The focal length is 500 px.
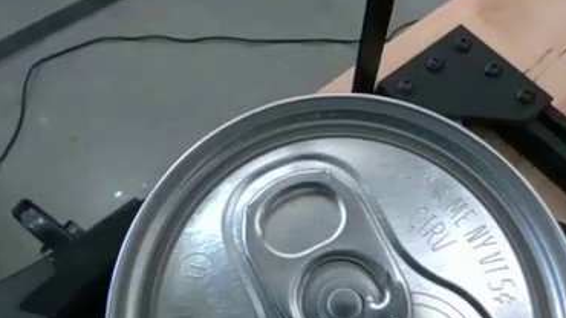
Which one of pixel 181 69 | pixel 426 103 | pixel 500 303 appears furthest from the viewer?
pixel 181 69

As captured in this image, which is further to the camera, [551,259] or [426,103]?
[426,103]

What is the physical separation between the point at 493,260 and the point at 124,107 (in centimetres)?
130.7

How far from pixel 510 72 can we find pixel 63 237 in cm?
22.4

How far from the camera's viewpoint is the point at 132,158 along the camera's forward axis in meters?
1.223

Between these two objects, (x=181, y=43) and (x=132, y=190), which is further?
(x=181, y=43)

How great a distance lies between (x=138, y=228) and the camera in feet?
0.259

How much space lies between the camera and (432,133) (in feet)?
0.277

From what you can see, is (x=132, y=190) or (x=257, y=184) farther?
(x=132, y=190)

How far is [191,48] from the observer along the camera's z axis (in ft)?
4.532

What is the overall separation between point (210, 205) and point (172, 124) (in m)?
1.218

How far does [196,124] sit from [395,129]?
1204 mm

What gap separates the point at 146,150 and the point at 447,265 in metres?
1.214

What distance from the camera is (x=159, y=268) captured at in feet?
0.256

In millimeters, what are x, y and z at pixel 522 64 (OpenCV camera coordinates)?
(138, -54, 282)

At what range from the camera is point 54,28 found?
143.3 cm

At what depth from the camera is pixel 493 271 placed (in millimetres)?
76

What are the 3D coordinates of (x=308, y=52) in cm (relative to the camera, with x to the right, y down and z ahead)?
(6.9, -29.3, 136.1)

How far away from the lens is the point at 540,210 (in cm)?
7.9

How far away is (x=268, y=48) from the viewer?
137.2cm

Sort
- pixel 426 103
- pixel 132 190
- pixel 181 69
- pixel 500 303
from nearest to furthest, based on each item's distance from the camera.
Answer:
pixel 500 303, pixel 426 103, pixel 132 190, pixel 181 69

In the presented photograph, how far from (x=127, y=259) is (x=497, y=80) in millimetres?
225

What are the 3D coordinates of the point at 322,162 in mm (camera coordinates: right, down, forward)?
(7, 1, 85)
